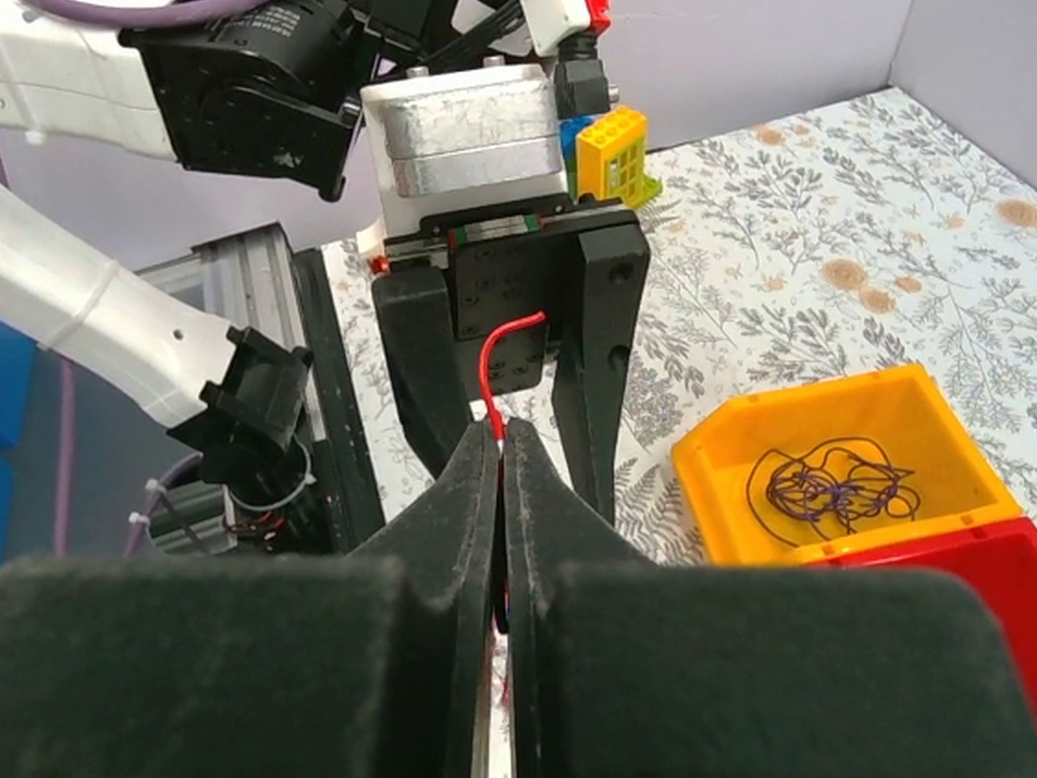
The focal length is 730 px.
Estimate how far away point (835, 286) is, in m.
0.66
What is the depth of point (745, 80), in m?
0.83
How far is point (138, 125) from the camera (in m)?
0.28
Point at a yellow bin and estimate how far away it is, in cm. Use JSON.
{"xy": [896, 409], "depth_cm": 51.1}
